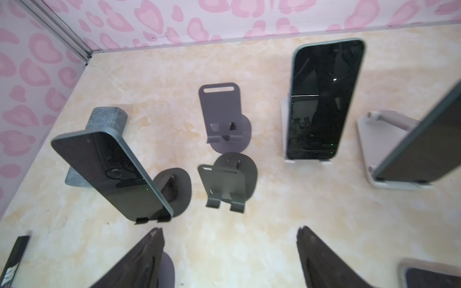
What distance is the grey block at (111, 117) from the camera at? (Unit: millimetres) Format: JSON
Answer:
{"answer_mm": 342}
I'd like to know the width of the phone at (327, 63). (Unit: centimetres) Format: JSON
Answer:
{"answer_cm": 7.0}
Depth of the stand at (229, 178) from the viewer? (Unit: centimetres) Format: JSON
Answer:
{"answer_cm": 19.6}
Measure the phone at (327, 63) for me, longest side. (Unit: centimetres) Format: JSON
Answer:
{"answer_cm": 14.4}
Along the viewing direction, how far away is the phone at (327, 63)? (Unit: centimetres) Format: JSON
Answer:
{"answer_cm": 17.5}
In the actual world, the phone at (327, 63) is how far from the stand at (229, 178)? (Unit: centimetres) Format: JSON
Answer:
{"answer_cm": 16.2}
